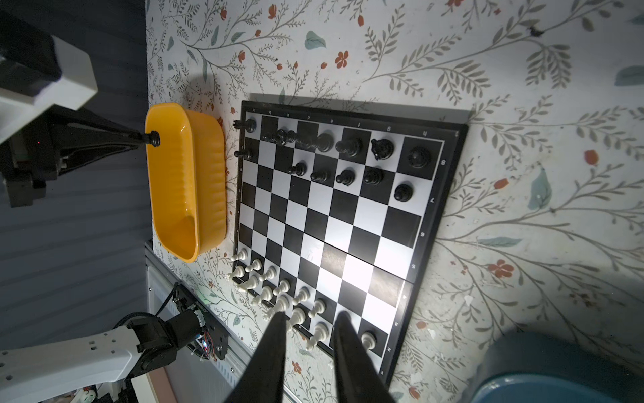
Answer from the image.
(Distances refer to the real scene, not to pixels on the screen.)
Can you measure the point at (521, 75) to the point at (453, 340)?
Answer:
The distance is about 22.6 cm.
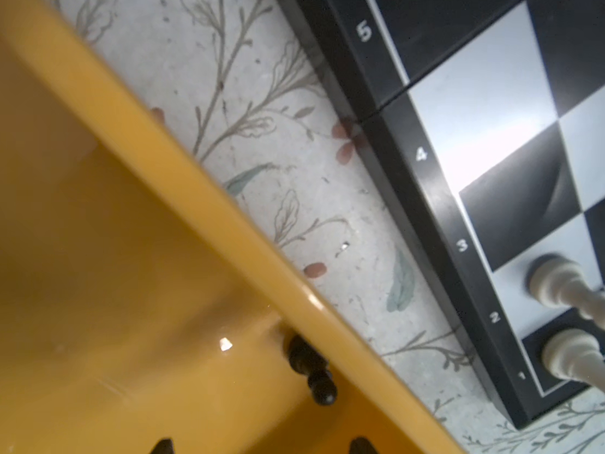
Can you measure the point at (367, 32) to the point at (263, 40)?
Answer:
The distance is about 2.7 cm.
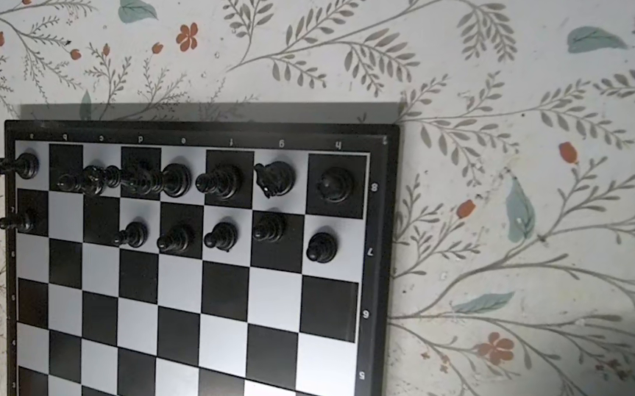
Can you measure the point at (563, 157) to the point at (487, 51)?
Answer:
The distance is about 6.0 cm.
